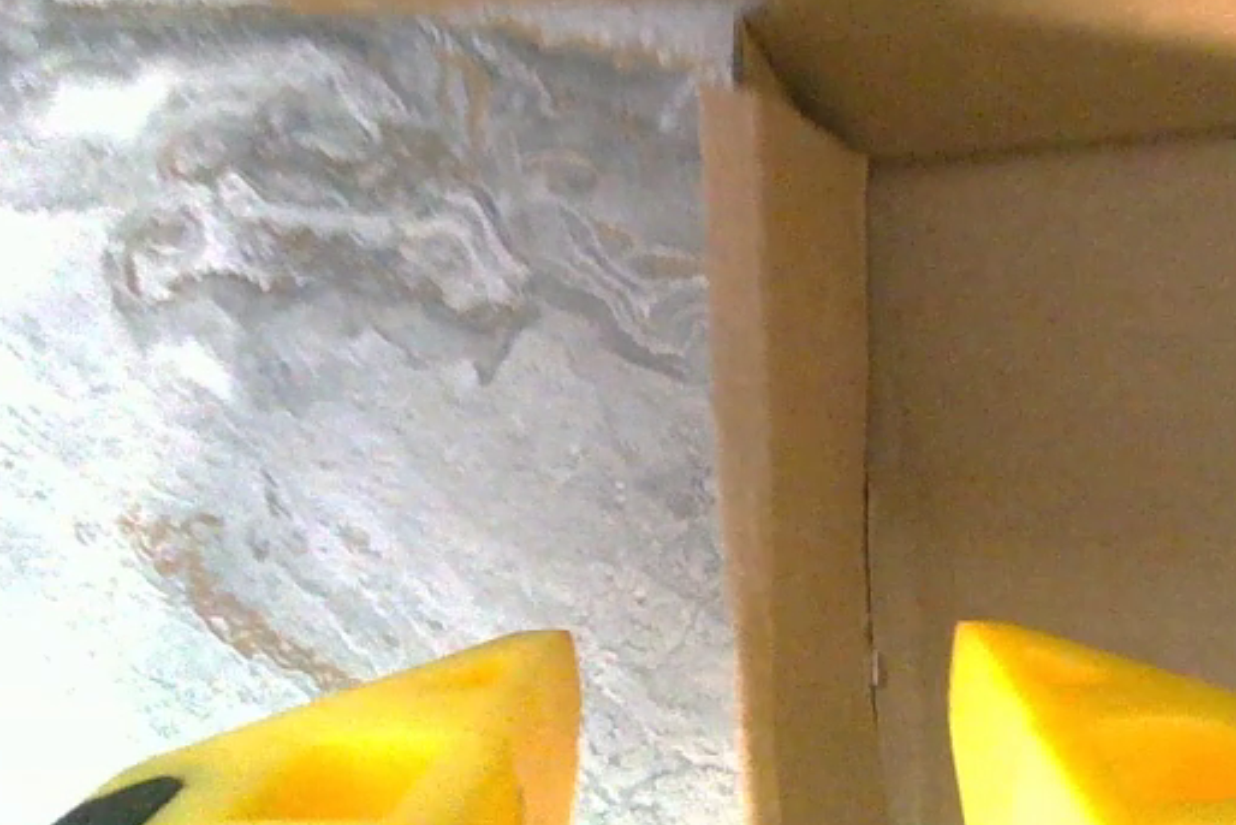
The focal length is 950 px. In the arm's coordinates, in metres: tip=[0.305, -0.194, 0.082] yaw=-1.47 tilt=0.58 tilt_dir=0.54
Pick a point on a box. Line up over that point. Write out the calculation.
Box: at (1109, 333)
Going straight down, the gripper lands at: (860, 567)
Gap right in the picture ≈ 0.039 m
Gap up in the picture ≈ 0.037 m
Picture right, in the arm's axes = (cos(yaw), sin(yaw)) = (cos(-1.47), sin(-1.47)) = (0.101, -0.995)
Picture up, in the arm's axes = (-sin(yaw), cos(yaw)) = (0.995, 0.101)
Move = gap right × picture right + gap up × picture up = 0.039 × (0.101, -0.995) + 0.037 × (0.995, 0.101) = (0.041, -0.035) m
New position = tip + move = (0.305, -0.194) + (0.041, -0.035) = (0.346, -0.229) m
Length of the move = √(0.041² + (-0.035)²) = 0.054 m
Lined up already (within 0.02 m)? 0.054 ≥ 0.02, so no
